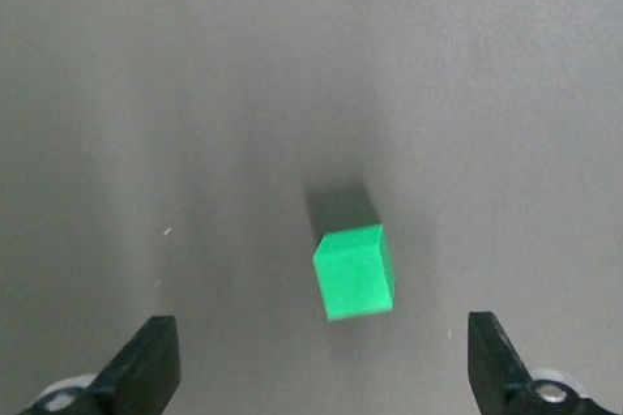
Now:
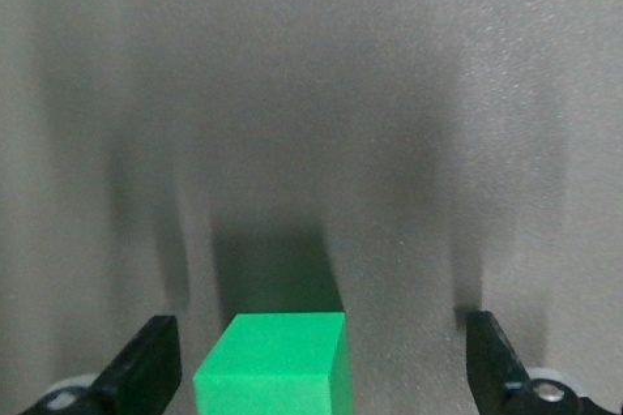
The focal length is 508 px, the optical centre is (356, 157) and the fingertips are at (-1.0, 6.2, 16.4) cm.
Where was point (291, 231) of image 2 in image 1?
[347, 184]
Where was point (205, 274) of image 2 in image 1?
[302, 212]
